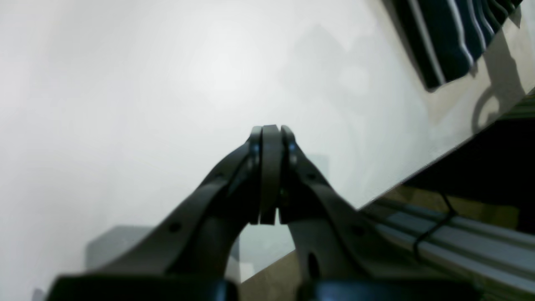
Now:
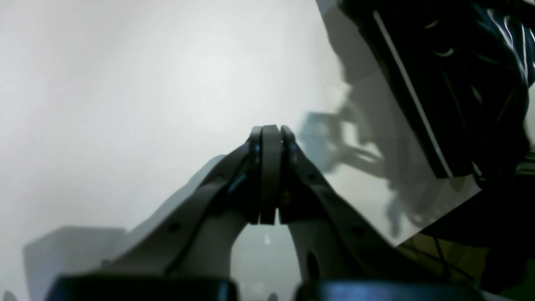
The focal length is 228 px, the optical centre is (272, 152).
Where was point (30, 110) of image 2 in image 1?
[15, 85]
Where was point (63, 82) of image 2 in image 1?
[39, 56]
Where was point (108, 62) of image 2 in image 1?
[76, 34]
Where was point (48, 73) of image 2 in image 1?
[24, 50]
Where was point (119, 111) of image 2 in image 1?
[93, 79]
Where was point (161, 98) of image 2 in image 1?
[130, 62]
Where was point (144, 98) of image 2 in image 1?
[114, 64]
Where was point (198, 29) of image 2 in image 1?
out of view
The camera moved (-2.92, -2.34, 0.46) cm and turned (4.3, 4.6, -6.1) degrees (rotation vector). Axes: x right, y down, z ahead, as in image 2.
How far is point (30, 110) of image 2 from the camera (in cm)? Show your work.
Match in image 1: (15, 85)
Lens distortion: too large to triangulate
Depth ~ 11.1 cm
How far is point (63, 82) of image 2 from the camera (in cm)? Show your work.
Match in image 1: (39, 56)
Lens distortion: too large to triangulate
Depth ~ 11.6 cm
